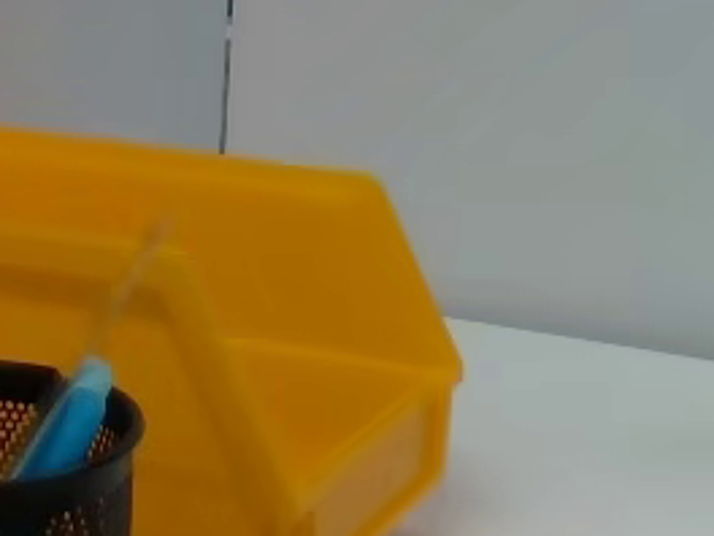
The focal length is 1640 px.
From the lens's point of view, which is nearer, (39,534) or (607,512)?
(39,534)

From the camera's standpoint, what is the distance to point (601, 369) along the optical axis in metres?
0.772

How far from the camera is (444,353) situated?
53.9 centimetres

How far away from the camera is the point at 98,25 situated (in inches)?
29.99

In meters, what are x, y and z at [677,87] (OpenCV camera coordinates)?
(0.158, -0.089, 0.802)

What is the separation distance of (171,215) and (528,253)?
32.2 cm

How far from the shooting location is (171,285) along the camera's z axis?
1.368ft

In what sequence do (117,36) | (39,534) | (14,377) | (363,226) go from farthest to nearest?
(117,36)
(363,226)
(14,377)
(39,534)

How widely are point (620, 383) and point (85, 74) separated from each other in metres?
0.282

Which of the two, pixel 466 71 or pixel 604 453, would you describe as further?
pixel 466 71

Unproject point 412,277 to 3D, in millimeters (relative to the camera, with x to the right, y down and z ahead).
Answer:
(18, 3, 537)

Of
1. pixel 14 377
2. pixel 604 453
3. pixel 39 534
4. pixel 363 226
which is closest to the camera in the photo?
pixel 39 534

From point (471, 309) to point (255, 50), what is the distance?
17.9 centimetres

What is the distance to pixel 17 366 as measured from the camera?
371mm

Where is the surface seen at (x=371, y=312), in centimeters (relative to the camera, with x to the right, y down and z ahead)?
(0.5, 1.5, 54.2)

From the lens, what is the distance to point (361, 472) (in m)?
0.470

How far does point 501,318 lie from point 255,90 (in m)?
0.178

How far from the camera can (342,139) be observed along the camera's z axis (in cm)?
86.5

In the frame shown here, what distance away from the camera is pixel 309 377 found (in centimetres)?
54.7

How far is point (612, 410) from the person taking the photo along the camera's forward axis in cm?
71.3

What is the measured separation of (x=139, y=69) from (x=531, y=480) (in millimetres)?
302

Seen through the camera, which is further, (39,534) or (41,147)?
(41,147)

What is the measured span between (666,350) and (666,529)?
253mm
